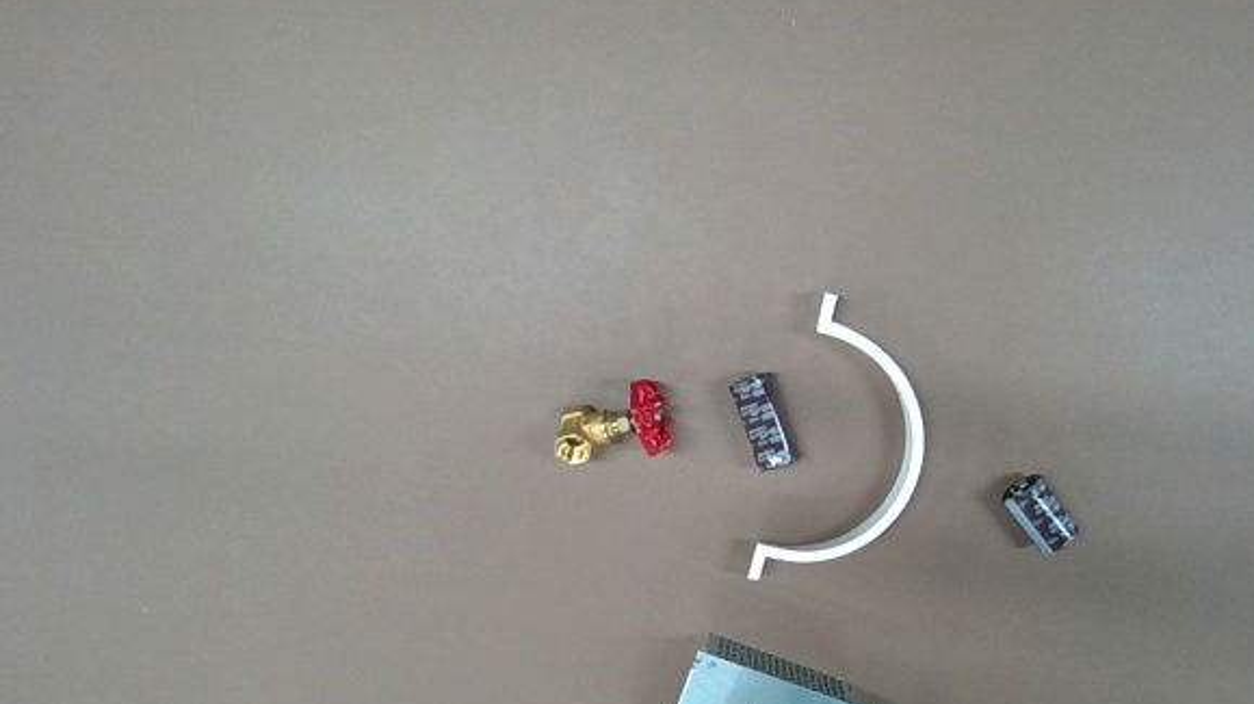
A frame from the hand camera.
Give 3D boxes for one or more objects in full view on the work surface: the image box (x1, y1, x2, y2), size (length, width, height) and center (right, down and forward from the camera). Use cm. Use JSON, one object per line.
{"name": "brass valve", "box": [554, 405, 632, 466], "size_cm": [4.9, 3.6, 3.5], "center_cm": [-2.1, 5.6, 57.0]}
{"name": "white curved handle", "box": [747, 292, 925, 581], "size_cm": [19.3, 9.3, 2.1], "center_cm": [15.0, 6.8, 55.3]}

